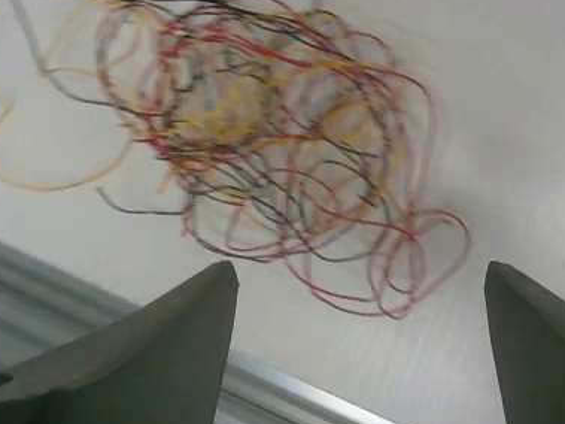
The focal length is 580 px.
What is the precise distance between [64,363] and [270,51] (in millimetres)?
275

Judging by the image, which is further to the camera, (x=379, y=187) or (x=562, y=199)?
(x=379, y=187)

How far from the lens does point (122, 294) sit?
0.378 m

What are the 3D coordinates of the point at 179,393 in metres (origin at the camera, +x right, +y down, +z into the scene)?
(-0.018, 0.033, 0.109)

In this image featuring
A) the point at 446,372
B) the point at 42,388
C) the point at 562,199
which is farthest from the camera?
the point at 446,372

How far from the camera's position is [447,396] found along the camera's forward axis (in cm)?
31.9

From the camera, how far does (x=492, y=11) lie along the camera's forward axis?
292 millimetres

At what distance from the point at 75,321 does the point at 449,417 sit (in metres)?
0.243

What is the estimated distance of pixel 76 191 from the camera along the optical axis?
1.258 ft

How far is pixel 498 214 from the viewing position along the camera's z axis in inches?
11.82

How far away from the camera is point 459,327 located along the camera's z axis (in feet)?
1.027

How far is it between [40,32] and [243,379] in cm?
25.0

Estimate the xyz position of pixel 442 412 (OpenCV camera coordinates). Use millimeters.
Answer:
(91, 115, 321)

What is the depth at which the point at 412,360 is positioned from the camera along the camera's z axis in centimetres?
32.3

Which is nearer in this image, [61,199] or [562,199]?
[562,199]

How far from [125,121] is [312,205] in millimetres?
128

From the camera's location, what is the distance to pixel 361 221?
0.326m

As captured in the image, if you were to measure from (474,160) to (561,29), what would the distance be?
0.081 m

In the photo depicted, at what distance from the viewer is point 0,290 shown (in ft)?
1.343

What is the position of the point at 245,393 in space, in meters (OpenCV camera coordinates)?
(-0.022, 0.110, 0.359)

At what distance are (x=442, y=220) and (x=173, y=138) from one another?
16.7 centimetres

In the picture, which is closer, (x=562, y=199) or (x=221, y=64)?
(x=562, y=199)

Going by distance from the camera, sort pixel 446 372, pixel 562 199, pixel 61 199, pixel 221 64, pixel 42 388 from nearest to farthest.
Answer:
pixel 42 388 < pixel 562 199 < pixel 446 372 < pixel 221 64 < pixel 61 199
